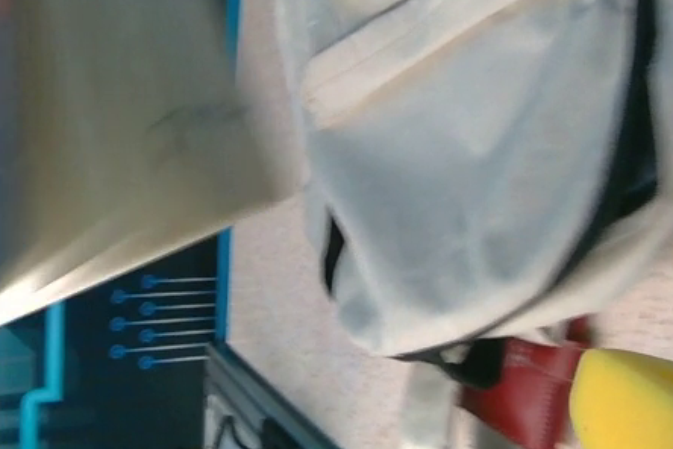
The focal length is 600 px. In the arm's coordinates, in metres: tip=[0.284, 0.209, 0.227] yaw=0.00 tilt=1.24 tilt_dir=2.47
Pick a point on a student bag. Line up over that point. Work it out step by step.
Student bag: pixel (478, 93)
Spot straight below the gripper: right of the picture
Error right in the picture ≈ -0.137 m
Error up in the picture ≈ 0.101 m
Picture right, in the arm's axes = (cos(yaw), sin(yaw)) = (cos(0.00), sin(0.00)) = (1.000, 0.000)
Picture up, in the arm's axes = (-sin(yaw), cos(yaw)) = (0.000, 1.000)
Move = error right * picture right + error up * picture up = -0.137 * (1.000, 0.000) + 0.101 * (0.000, 1.000) = (-0.137, 0.101) m
New position = tip + move = (0.284, 0.209) + (-0.137, 0.101) = (0.147, 0.310) m
Distance to move = sqrt((-0.137)^2 + 0.101^2) = 0.170 m
Lined up to begin with (within 0.02 m)? 0.170 >= 0.02, so no
